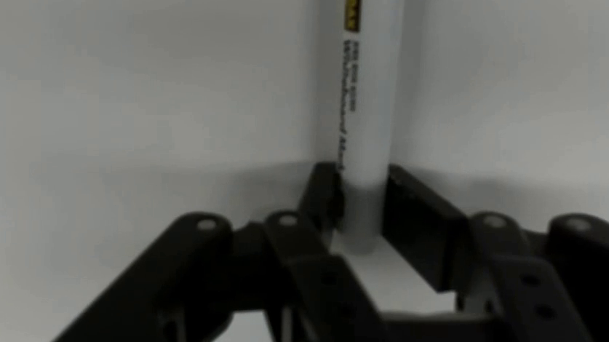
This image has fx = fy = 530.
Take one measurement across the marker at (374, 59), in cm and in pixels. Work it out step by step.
Physical size ≈ 1.4 cm
Edges: (342, 58), (397, 61)
Apparent size = sqrt((397 - 342)^2 + (61 - 58)^2) = 55 px
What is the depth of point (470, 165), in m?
0.167
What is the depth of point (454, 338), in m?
0.091
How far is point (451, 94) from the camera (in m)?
0.157
